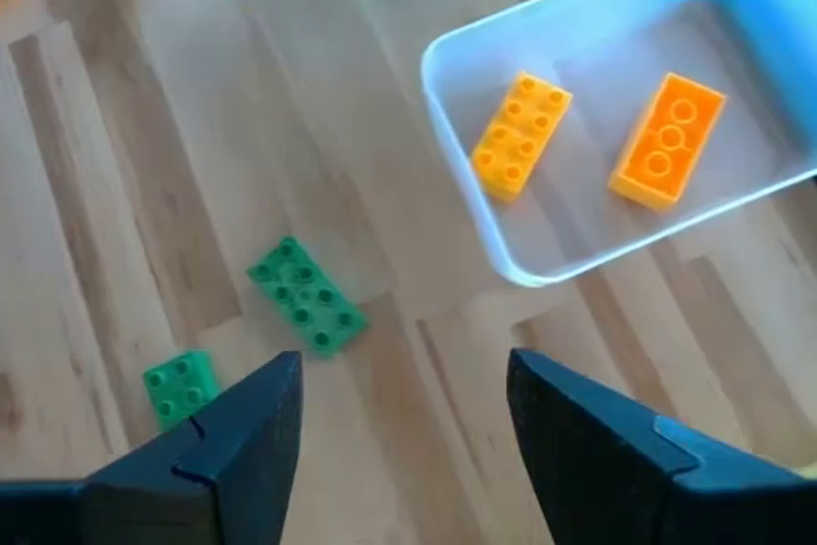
[request] In a left-right mirrored copy of the photo, which side of the yellow-orange block seen at x=672, y=131 is the green block seen at x=327, y=319 on, right or left?
[reply] Right
[request] If this image were mirrored top-to-bottom, would the yellow-orange block seen at x=672, y=131 then be to the left or right of the green block seen at x=327, y=319?
[reply] Right
[request] Reading the photo row by row from the top, which of the green block seen at x=327, y=319 or the yellow-orange block seen at x=672, y=131 would you reach first?
[reply] The yellow-orange block
